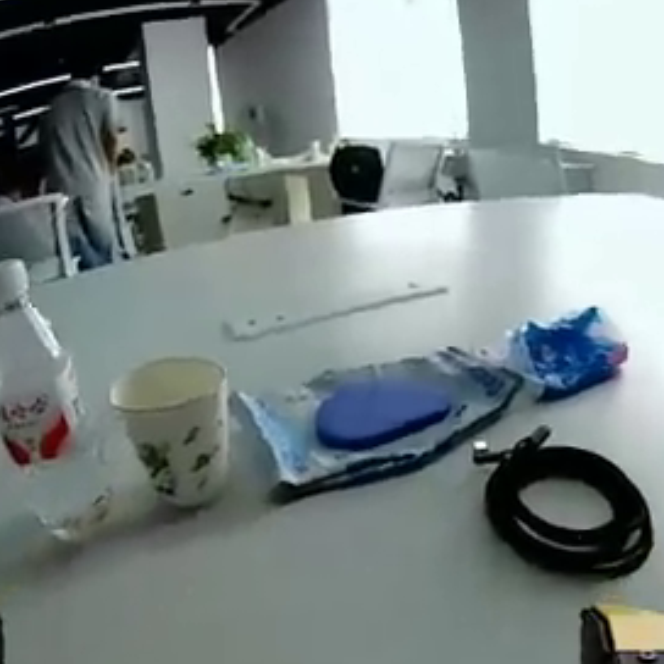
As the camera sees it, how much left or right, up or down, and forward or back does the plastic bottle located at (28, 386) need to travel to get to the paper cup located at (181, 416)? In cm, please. Right: 8.3cm / down: 1.7cm / forward: 3.0cm.
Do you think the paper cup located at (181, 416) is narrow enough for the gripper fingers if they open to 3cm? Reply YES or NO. NO.
